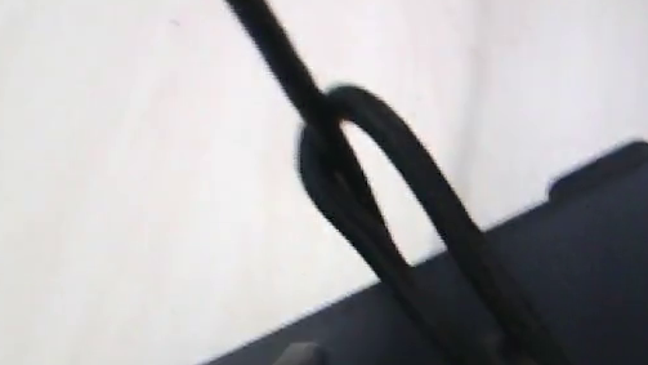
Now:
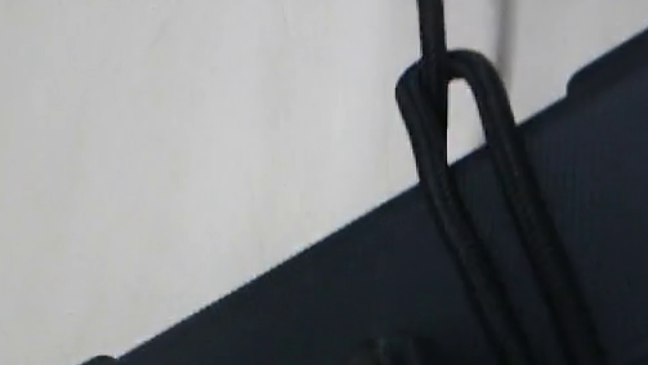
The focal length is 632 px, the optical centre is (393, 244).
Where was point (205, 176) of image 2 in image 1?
[223, 232]
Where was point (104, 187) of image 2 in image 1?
[122, 230]
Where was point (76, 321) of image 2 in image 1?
[78, 355]
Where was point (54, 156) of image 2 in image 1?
[74, 195]
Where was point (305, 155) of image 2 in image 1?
[322, 225]
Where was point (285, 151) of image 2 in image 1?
[303, 219]
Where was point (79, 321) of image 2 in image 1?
[81, 355]
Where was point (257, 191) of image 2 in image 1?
[272, 252]
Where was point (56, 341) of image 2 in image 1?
out of view
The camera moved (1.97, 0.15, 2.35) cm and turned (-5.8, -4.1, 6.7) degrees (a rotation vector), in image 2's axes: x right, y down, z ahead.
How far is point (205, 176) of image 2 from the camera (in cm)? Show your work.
In image 1: (223, 232)
Lens distortion: small
Without the rotation = (223, 232) rotated by (5.8, 4.1, -6.7) degrees = (266, 186)
Disparity in x = 266 − 205 = 61 px
Pixels from centre = 266 − 393 = -127 px
Depth = (focal length × move right − pixels from centre × move ahead) ÷ disparity = (632 × 1.97 − (-127) × 2.35) ÷ 61 = (1245.04 − (-298.45)) ÷ 61 = 1543.49 ÷ 61 = 25.3 cm
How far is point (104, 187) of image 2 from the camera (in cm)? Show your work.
In image 1: (122, 230)
Lens distortion: small
Without the rotation = (122, 230) rotated by (5.8, 4.1, -6.7) degrees = (169, 196)
Disparity in x = 169 − 104 = 65 px
Pixels from centre = 169 − 393 = -224 px
Depth = (focal length × move right − pixels from centre × move ahead) ÷ disparity = (632 × 1.97 − (-224) × 2.35) ÷ 65 = (1245.04 − (-526.4)) ÷ 65 = 1771.44 ÷ 65 = 27.3 cm
